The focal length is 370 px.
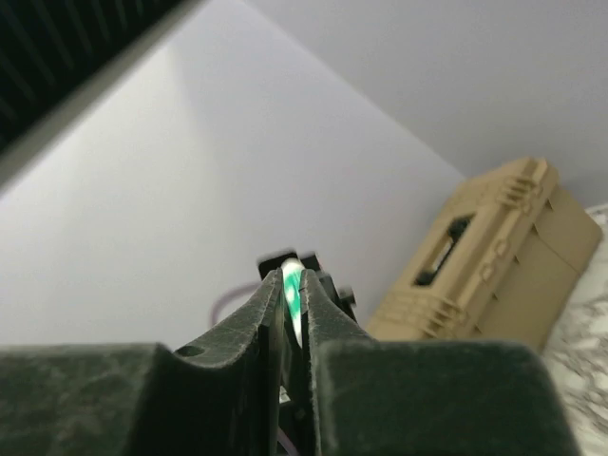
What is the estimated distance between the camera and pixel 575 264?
65.3cm

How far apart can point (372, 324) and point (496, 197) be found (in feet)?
1.062

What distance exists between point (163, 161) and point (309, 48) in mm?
430

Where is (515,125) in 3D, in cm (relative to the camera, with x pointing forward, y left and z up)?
(72.3, -40.8, 20.6)

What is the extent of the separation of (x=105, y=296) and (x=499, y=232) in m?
0.713

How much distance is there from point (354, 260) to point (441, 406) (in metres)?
0.795

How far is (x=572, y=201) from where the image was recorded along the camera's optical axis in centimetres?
65.8

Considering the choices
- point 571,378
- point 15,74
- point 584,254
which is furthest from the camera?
point 15,74

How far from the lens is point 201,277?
74.0 cm

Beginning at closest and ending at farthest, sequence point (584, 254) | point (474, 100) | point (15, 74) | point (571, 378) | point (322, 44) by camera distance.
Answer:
point (571, 378) → point (584, 254) → point (474, 100) → point (322, 44) → point (15, 74)

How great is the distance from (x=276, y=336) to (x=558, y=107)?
0.734 meters

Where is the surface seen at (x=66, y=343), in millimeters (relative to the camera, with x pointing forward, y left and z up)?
(669, 436, -205)

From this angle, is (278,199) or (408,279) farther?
(278,199)

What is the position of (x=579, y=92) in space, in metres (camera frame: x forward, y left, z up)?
(0.599, -0.445, 0.225)

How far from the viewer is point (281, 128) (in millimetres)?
839

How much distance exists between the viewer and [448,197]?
2.965 feet

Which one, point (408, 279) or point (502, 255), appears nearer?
point (502, 255)

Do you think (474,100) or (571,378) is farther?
(474,100)

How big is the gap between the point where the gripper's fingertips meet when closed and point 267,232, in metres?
0.643

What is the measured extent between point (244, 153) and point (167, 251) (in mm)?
262

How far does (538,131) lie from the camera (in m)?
0.703

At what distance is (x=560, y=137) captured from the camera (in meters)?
0.686

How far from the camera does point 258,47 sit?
865 millimetres

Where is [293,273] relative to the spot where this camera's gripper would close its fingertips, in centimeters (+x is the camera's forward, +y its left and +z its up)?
(8.9, 0.3, -0.8)

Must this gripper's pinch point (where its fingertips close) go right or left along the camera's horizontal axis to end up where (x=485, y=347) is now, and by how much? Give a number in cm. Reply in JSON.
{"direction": "right", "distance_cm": 2.2}

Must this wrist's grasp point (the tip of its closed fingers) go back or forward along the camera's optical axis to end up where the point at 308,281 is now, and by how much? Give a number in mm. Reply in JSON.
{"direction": "back", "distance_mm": 19}

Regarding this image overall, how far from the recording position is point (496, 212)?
0.625 meters
